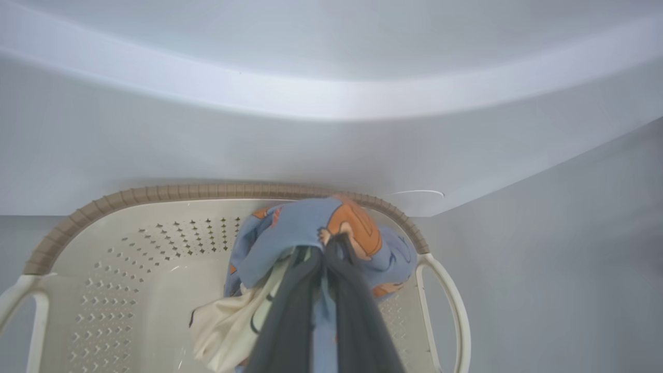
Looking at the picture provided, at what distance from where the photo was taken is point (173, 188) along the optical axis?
0.168m

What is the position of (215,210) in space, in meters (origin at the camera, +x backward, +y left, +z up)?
(-0.189, 0.085, -0.022)

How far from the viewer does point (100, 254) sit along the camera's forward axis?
0.581ft

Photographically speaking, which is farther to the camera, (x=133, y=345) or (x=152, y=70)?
(x=133, y=345)

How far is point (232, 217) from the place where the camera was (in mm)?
205

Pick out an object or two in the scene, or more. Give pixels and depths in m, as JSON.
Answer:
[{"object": "basket", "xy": [130, 249], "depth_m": 0.199}]

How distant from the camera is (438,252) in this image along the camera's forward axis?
0.391 m

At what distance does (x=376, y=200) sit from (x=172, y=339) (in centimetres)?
23.5

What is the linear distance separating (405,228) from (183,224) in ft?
0.620

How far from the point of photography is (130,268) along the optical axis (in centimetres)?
21.2

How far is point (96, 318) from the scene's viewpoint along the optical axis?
0.609 feet

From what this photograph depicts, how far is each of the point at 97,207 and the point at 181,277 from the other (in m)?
0.131

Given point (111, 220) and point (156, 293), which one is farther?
point (156, 293)

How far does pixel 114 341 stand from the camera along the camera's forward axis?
7.95 inches

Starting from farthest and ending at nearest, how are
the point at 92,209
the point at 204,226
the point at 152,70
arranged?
the point at 204,226, the point at 92,209, the point at 152,70

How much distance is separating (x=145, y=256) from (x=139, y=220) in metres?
0.060

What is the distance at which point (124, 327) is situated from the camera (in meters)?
0.211

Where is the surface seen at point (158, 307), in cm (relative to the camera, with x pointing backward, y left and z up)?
(-23.9, 16.6, -12.3)
